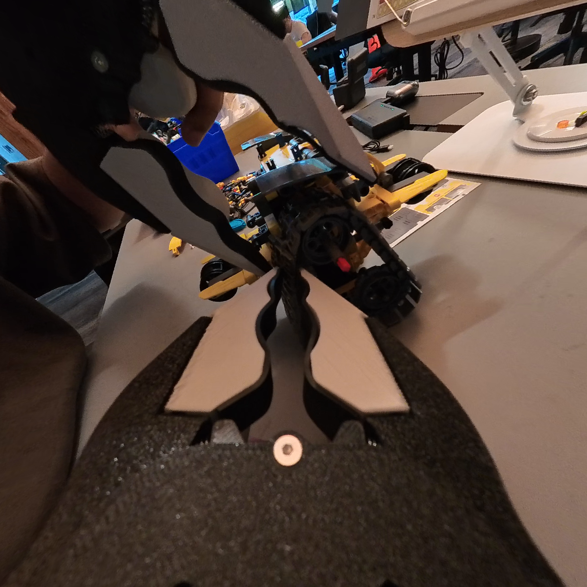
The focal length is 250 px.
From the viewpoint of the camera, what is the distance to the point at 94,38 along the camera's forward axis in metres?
0.089

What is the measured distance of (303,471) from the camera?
0.049 metres

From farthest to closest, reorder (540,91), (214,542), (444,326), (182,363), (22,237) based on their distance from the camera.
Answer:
(540,91) > (22,237) > (444,326) > (182,363) > (214,542)

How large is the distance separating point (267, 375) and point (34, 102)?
0.472ft

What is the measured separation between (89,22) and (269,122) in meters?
0.822

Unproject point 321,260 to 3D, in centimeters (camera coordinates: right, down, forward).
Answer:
(1.6, -1.8, 13.8)

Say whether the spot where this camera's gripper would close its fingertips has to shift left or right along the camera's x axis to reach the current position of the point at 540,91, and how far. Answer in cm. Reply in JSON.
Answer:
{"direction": "right", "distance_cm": 32.2}

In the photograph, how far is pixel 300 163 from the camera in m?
0.139

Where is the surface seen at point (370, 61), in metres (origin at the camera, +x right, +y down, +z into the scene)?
(0.754, -2.287, 2.426)

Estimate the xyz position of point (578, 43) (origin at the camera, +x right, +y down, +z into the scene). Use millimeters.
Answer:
(1758, -1541, 1519)

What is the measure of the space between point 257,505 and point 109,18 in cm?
15.2

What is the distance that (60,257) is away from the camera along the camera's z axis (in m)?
0.297

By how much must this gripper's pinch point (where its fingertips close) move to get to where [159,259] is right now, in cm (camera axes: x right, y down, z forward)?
(-24.7, -4.8, 30.1)

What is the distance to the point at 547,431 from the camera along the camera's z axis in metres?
0.121

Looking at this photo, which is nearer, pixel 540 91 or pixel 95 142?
pixel 95 142

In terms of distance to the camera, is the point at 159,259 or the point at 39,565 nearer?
the point at 39,565

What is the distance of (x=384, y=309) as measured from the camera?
0.174 metres

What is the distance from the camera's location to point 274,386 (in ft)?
0.640

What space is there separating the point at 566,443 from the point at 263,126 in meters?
0.923

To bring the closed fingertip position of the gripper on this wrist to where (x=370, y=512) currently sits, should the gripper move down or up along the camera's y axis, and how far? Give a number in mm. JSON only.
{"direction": "down", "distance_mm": 53}

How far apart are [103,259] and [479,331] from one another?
1.396ft

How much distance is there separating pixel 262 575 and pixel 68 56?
0.162 m

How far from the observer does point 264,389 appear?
0.233 feet

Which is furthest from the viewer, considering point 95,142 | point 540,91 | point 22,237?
point 540,91

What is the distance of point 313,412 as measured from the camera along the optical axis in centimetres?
7.8

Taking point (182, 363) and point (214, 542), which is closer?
point (214, 542)

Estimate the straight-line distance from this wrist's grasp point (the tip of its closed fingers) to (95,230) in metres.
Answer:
0.294
